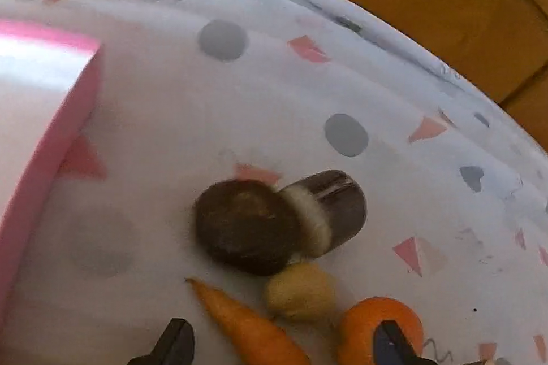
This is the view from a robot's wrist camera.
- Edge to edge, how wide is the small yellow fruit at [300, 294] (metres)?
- Roughly 0.027 metres.
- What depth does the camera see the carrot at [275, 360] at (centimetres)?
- Roughly 11.5 centimetres.
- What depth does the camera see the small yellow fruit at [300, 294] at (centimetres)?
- Roughly 13.0 centimetres.
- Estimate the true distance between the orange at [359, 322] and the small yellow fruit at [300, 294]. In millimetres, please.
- Roughly 28 millimetres.
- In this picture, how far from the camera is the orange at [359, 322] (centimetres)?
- Roughly 13.4 centimetres.
